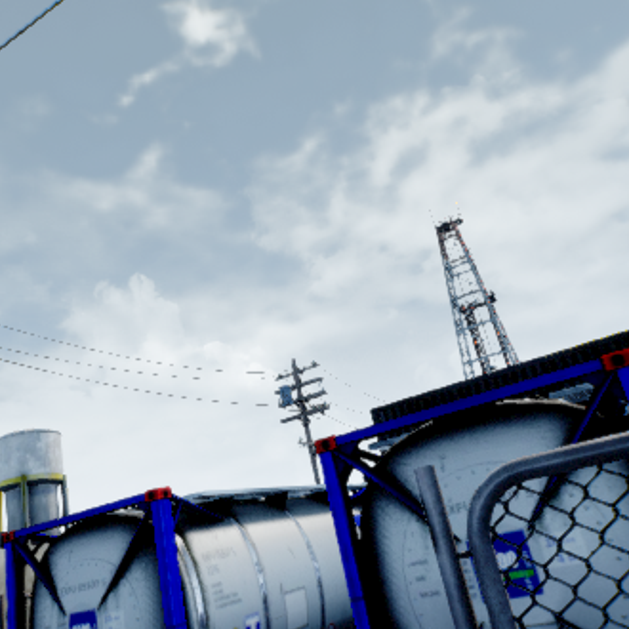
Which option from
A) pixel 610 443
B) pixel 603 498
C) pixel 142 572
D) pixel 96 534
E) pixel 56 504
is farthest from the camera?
pixel 56 504

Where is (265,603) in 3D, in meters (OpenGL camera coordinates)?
(-0.67, -3.93, -8.09)

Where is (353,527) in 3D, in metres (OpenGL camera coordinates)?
(0.37, -2.11, -5.95)

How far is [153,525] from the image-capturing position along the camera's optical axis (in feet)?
22.9

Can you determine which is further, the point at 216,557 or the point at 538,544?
the point at 216,557

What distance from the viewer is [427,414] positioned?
570 cm

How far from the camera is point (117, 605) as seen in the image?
7051 mm

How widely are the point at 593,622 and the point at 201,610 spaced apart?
430 centimetres

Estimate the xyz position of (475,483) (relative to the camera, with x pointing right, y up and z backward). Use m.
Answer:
(1.40, -1.51, -5.41)

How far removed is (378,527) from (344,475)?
60 centimetres

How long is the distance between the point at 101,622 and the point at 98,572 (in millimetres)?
566

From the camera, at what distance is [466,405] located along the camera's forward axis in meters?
5.55

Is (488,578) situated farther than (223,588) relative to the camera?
No

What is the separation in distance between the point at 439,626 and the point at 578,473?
1.78 m

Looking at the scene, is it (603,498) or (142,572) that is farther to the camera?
(142,572)

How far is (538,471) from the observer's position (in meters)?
1.71

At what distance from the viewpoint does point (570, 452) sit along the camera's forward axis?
1.68 metres

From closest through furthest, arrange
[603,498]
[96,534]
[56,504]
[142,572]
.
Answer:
[603,498]
[142,572]
[96,534]
[56,504]

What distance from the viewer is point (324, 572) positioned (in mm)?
9629

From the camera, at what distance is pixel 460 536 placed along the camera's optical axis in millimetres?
5325

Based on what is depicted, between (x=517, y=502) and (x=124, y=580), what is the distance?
4.73 meters

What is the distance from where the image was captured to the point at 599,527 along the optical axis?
16.1 ft

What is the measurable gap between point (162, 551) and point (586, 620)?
438cm
